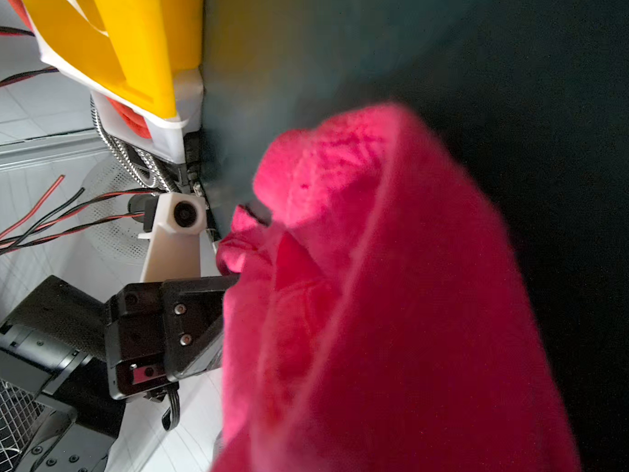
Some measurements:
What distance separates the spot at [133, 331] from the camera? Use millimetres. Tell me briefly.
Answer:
197 mm.
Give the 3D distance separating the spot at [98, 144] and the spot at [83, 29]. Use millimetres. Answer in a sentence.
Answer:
It's about 537 mm.
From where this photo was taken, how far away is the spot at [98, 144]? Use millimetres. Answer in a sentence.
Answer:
Its depth is about 629 mm.
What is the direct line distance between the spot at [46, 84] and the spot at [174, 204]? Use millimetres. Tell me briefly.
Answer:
roughly 460 mm
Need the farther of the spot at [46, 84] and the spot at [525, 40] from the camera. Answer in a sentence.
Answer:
The spot at [46, 84] is more distant.
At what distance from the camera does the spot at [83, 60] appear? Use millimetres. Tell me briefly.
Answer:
Roughly 183 mm from the viewpoint.
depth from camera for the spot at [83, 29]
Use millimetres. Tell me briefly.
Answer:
Roughly 180 mm.
